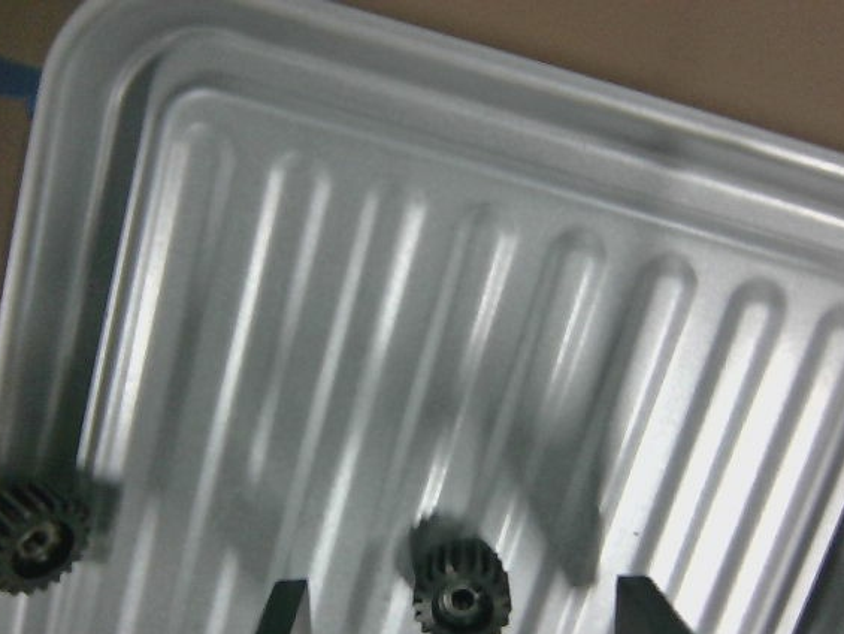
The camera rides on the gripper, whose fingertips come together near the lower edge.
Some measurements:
From the look of it, the bearing gear near (29, 530) is 0.142 metres from the camera.
To bring the tool in line with the bearing gear near (29, 530), nudge it left.
From the hand camera's perspective, the bearing gear near (29, 530) is offset from the gripper centerline by 0.024 metres up.
